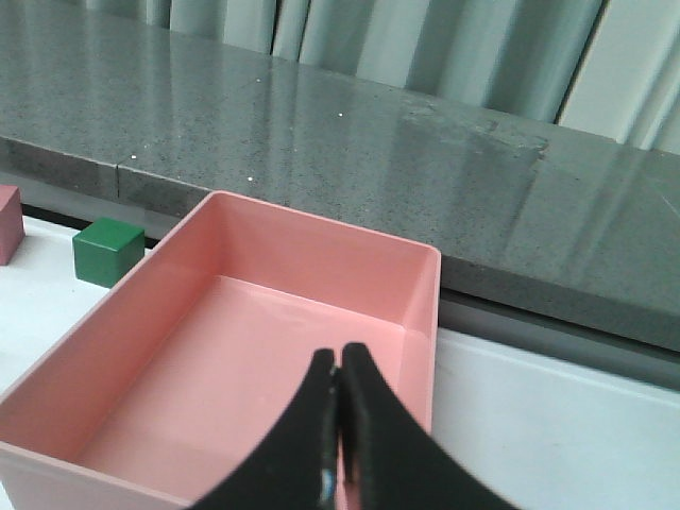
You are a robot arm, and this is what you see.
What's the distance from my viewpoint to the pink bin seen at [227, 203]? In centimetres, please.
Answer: 53.2 cm
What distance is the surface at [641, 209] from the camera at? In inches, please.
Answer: 29.4 in
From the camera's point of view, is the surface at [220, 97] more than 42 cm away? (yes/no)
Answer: Yes
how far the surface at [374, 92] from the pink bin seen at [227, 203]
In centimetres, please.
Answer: 57.8 cm
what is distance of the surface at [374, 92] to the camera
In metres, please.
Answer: 1.019 m
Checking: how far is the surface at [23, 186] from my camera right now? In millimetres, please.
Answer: 593 mm
